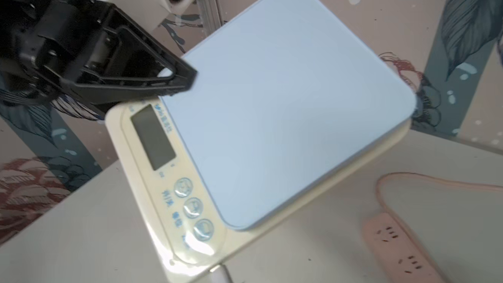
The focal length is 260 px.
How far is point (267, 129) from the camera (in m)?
0.15
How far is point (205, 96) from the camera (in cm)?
17.2
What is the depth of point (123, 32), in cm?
18.5
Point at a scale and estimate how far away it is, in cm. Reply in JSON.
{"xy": [294, 106], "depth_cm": 15.2}
